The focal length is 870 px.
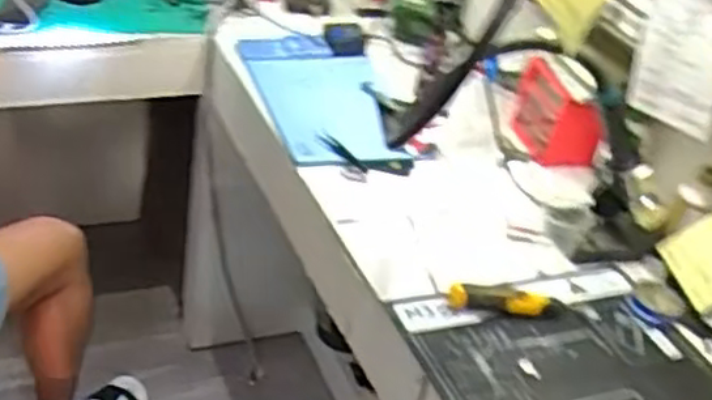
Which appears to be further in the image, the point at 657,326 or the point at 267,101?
the point at 267,101

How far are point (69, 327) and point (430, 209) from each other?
2.105 ft

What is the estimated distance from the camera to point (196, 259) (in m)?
1.76

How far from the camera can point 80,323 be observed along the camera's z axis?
1.39m

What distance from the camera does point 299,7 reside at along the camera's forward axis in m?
1.59

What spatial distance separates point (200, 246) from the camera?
1.73 meters

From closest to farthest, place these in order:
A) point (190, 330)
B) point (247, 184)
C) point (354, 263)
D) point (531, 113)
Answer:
1. point (354, 263)
2. point (531, 113)
3. point (247, 184)
4. point (190, 330)

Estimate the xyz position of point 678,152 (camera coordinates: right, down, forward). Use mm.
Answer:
(405, -59, 1165)

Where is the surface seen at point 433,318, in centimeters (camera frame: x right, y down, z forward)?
(8.6, 13.5, 100.4)

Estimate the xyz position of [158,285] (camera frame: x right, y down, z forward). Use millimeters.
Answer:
(-455, 197, 1970)

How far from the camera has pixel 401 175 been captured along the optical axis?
3.974 ft

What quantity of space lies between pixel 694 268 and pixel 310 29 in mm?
701

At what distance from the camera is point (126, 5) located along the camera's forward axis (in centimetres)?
140.7

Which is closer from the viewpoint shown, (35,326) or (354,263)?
(354,263)

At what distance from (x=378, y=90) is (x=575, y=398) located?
2.017 ft

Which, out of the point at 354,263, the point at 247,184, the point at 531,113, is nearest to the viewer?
the point at 354,263

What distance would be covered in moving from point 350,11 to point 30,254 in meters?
0.71

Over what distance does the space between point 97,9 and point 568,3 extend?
29.21 inches

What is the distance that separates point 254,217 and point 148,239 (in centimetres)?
55.3

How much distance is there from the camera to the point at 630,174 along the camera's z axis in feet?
3.57

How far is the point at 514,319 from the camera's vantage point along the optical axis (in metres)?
1.02

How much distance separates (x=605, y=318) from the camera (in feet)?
3.47

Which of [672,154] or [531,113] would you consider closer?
[672,154]
